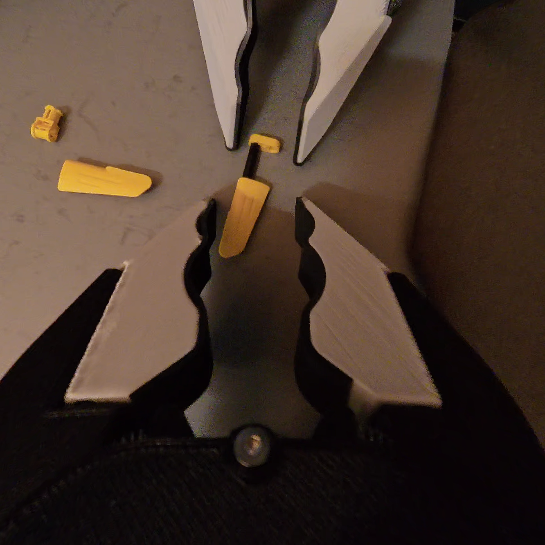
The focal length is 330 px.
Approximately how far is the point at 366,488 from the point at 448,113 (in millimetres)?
178

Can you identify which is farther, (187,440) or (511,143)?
(511,143)

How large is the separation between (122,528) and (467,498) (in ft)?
0.16

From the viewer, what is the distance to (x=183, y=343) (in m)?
0.07

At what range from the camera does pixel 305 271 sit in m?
0.11

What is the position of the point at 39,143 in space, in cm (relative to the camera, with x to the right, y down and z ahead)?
(-10.8, -6.0, 14.2)

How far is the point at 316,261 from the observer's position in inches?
3.98

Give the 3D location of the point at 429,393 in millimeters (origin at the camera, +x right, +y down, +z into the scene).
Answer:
(30, 23, 68)

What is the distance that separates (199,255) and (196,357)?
0.04 meters

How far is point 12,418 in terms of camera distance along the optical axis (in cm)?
6.0

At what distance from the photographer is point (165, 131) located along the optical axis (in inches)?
5.97

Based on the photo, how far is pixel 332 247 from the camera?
105 mm

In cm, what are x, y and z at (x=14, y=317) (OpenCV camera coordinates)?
(-10.5, 1.8, 13.2)

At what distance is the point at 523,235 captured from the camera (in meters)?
0.13

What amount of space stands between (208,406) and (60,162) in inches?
4.97

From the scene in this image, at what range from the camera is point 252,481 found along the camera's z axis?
0.05 metres

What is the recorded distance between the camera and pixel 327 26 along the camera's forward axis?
0.11 m

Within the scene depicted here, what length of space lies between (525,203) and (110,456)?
0.516 feet

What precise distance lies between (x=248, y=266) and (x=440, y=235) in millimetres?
87
